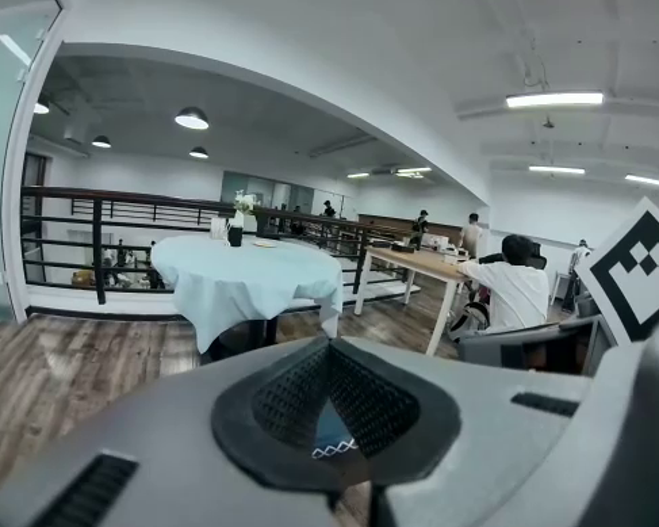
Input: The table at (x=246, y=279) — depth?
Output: roughly 0.65 meters
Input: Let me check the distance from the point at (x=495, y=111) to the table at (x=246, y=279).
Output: roughly 4.58 meters
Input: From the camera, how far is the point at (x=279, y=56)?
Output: roughly 1.24 meters
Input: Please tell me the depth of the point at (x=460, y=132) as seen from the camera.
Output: roughly 3.41 meters
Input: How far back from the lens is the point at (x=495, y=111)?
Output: roughly 2.43 meters
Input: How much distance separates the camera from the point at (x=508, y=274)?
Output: roughly 1.05 meters
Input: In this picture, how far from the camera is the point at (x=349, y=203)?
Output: roughly 6.52 meters
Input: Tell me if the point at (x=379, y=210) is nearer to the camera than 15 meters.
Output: yes
